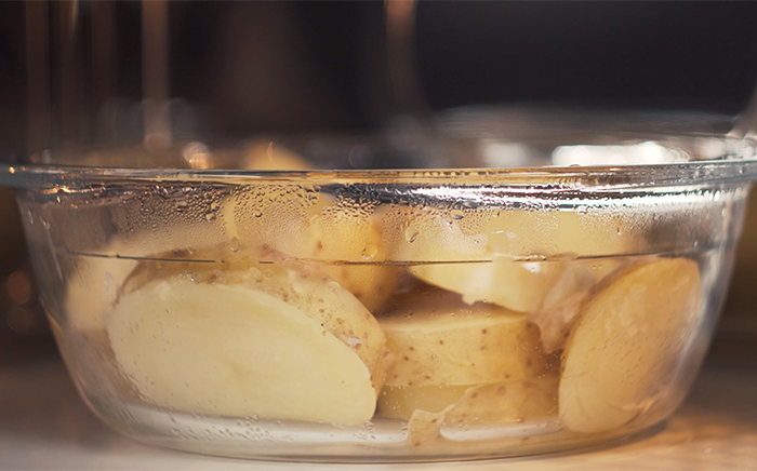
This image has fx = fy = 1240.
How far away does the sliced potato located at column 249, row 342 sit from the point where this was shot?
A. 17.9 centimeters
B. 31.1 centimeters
B
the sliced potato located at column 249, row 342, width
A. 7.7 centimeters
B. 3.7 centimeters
B
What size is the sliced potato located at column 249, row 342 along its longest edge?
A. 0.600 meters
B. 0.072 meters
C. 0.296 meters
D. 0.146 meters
B
